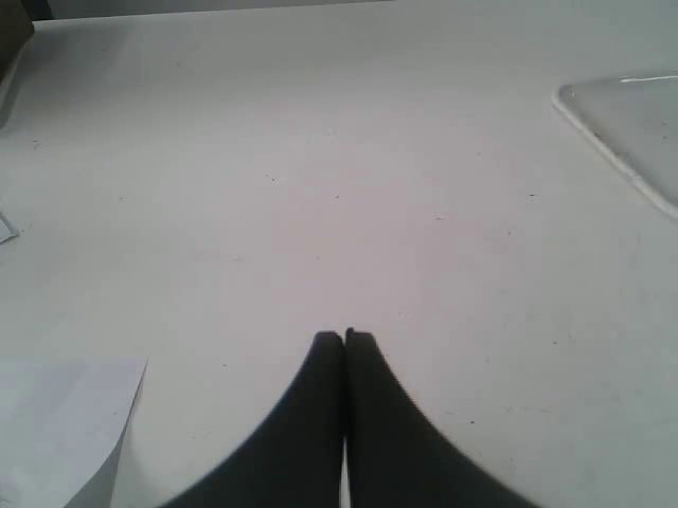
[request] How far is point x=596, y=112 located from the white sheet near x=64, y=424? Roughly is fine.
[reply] I'd say 0.45 meters.
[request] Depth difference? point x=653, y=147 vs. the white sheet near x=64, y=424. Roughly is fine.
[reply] Point x=653, y=147 is farther by 0.15 meters.
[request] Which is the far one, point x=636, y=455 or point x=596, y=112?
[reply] Point x=596, y=112, it's more distant.
